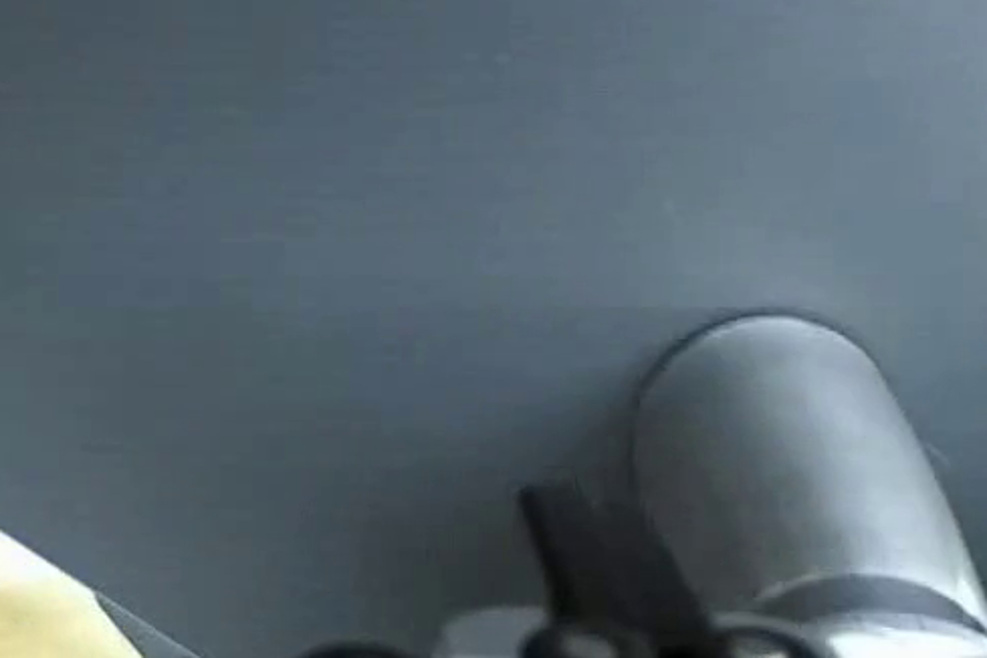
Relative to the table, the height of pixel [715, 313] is 0.00 m.
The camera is 0.54 m above the table.
